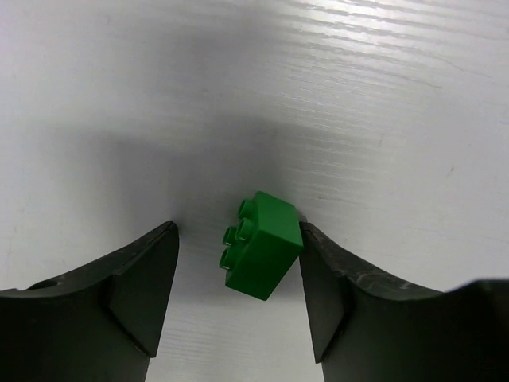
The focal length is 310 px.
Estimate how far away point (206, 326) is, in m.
0.181
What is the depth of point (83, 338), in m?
0.066
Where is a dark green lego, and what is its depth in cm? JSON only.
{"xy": [266, 244], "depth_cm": 11.7}
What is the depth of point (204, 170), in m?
0.136
